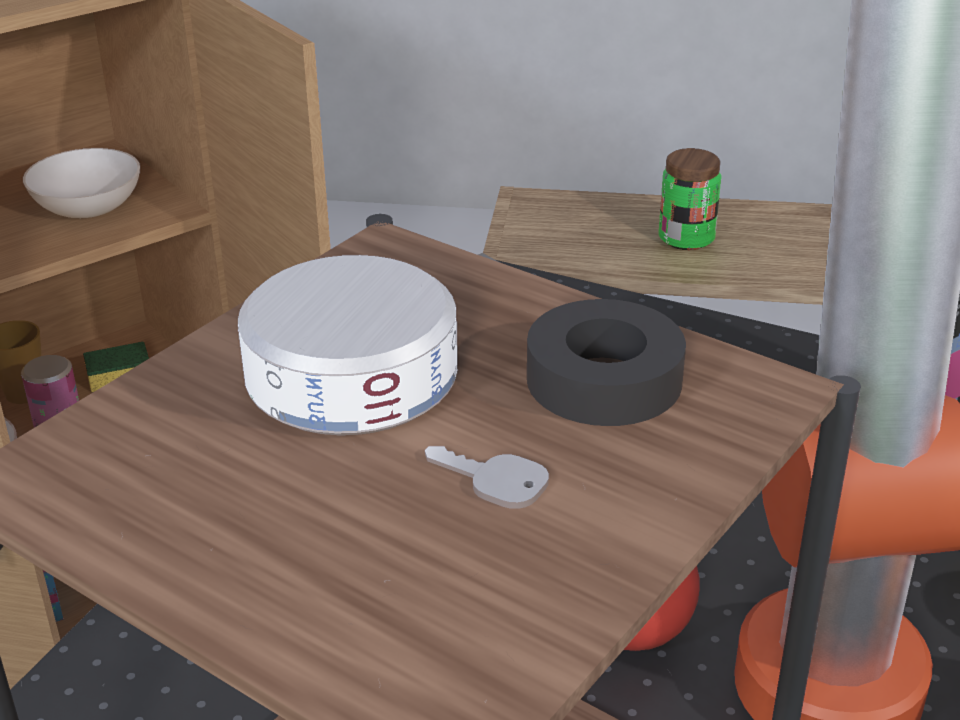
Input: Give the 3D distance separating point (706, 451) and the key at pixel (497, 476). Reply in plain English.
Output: 0.080 m or so.
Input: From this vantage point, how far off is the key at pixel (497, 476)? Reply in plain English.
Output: It's 0.489 m away.
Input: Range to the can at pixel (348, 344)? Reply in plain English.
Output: Roughly 0.504 m from the viewpoint.
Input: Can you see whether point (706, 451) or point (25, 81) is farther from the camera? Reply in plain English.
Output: Point (25, 81), by depth.
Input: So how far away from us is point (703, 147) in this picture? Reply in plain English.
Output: Estimated at 3.010 m.
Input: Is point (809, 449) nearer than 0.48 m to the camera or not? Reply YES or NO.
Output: NO
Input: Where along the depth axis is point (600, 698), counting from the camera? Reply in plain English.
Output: Estimated at 0.750 m.
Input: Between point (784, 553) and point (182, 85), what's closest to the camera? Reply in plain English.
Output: Should be point (784, 553).
